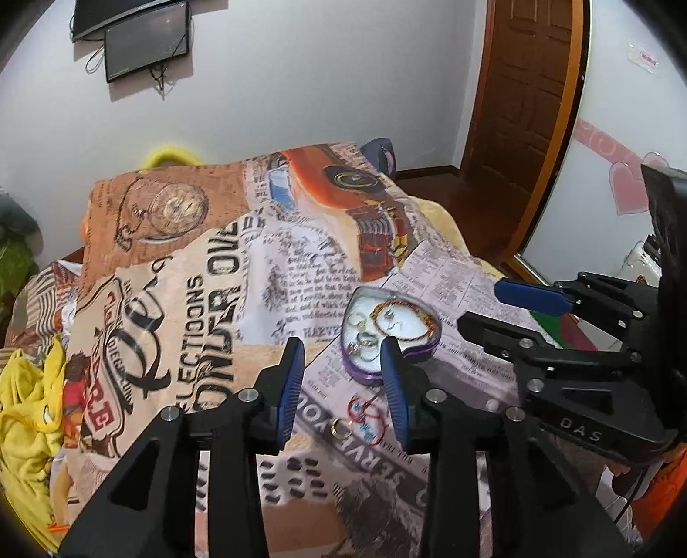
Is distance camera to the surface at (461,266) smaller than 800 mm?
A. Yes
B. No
A
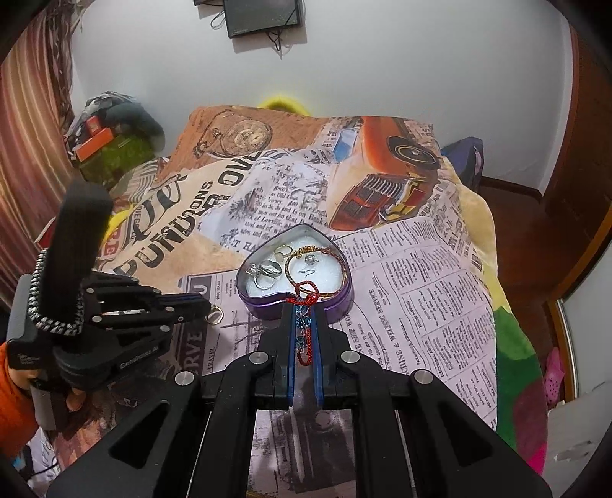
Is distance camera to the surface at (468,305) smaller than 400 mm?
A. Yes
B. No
A
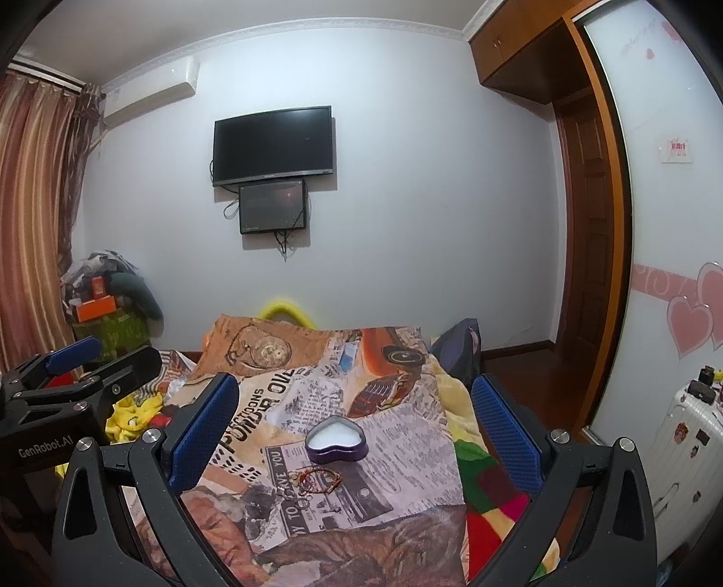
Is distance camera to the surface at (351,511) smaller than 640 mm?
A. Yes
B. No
A
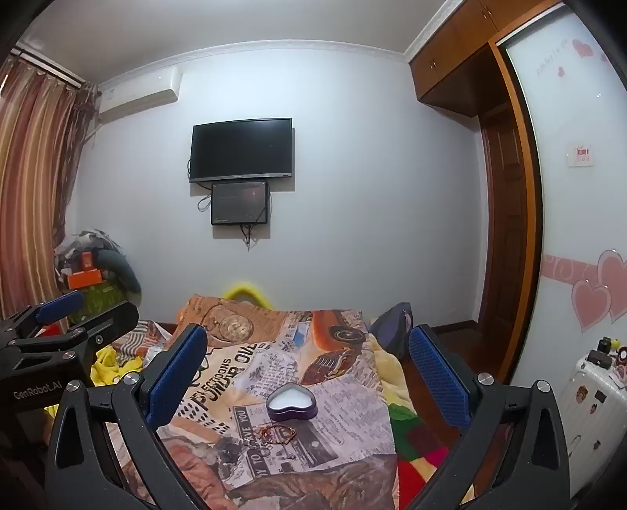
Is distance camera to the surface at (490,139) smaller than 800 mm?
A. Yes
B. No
B
